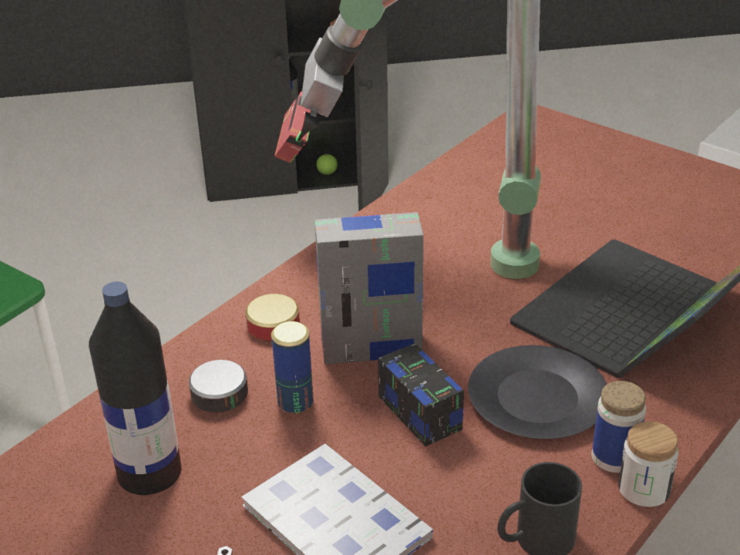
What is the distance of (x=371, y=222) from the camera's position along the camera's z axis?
1.612 meters

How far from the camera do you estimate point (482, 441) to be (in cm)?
156.3

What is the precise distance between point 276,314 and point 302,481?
34.5cm

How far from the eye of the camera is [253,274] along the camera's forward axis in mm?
3304

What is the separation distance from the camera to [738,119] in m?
3.371

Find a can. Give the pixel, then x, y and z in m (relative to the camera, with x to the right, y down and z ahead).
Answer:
(218,386), at (-0.220, 0.158, 1.615)

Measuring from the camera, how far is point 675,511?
2523 mm

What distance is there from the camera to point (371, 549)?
1387 mm

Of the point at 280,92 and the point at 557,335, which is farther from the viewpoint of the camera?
the point at 280,92

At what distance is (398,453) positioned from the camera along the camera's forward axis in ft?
5.073

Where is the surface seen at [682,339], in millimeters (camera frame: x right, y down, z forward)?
(487, 97, 1736)

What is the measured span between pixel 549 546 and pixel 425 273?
2.072 feet

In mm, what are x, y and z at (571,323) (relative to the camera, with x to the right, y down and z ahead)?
(317, 72, 1753)

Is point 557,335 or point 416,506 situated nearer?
point 416,506

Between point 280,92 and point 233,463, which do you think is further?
point 280,92

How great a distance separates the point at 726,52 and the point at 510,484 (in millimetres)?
3452

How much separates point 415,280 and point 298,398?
24.1 centimetres

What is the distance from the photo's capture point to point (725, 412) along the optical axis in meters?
1.600
